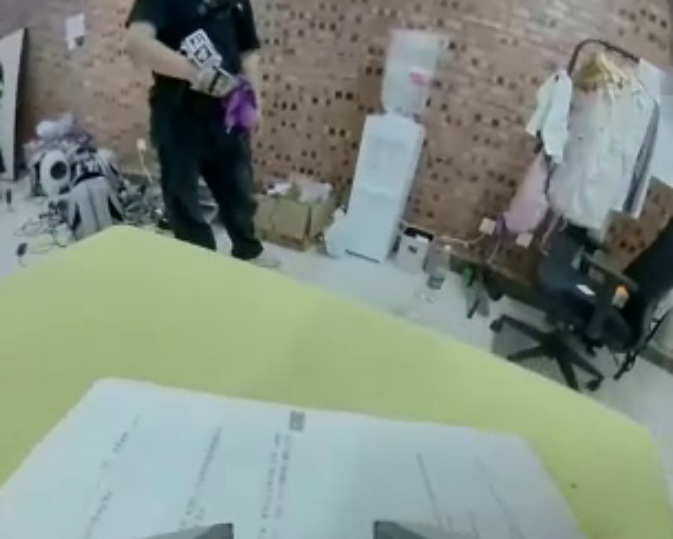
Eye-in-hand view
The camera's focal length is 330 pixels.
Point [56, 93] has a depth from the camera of 278 cm.
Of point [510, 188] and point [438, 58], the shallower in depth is point [438, 58].
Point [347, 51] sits 200 cm from the camera.
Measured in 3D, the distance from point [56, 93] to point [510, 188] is 421 cm.
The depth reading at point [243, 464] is 14 cm.
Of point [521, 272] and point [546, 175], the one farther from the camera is point [521, 272].
